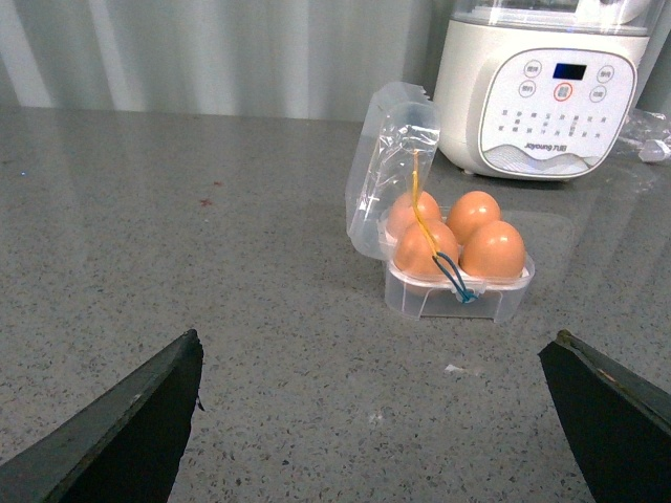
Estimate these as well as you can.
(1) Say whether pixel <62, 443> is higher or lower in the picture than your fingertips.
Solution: lower
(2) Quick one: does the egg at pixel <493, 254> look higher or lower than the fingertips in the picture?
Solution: higher
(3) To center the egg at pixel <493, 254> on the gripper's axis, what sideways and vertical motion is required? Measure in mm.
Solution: 92 right, then 62 down
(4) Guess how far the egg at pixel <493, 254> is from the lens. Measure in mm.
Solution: 266
